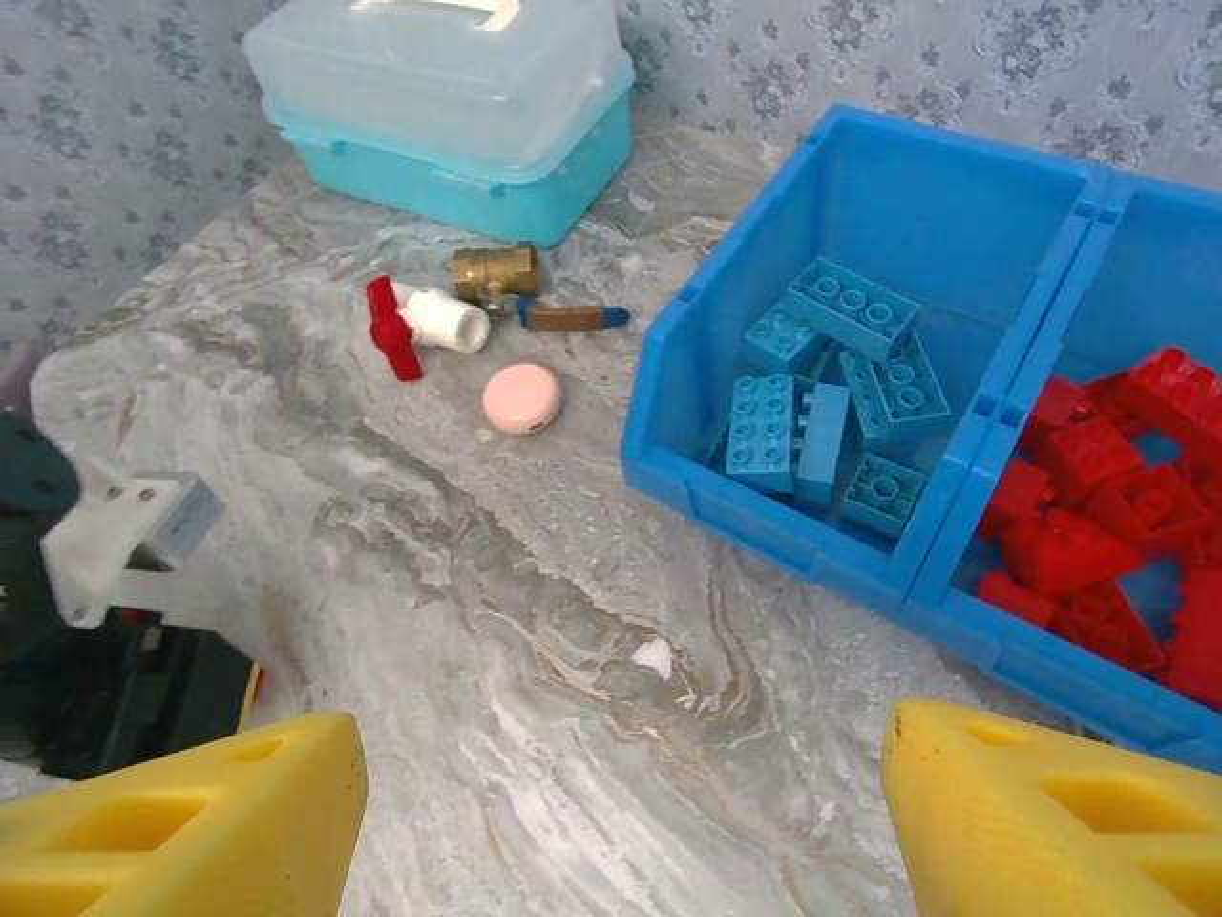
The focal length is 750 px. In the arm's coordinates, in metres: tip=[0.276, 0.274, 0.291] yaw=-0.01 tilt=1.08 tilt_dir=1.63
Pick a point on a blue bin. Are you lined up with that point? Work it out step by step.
Blue bin: at (764, 512)
Where the gripper would land, going straight down: below the image
Error right in the image ~ 0.043 m
Error up in the image ~ 0.161 m
Image right, in the arm's axes = (cos(yaw), sin(yaw)) = (cos(-0.01), sin(-0.01)) = (1.000, -0.010)
Image up, in the arm's axes = (-sin(yaw), cos(yaw)) = (0.010, 1.000)
Move = error right * image right + error up * image up = 0.043 * (1.000, -0.010) + 0.161 * (0.010, 1.000) = (0.045, 0.161) m
Goal = tip + move = (0.276, 0.274) + (0.045, 0.161) = (0.321, 0.435) m
Distance to move = sqrt(0.045**2 + 0.161**2) = 0.167 m
Lined up (within 0.02 m)? 0.167 >= 0.02, so no
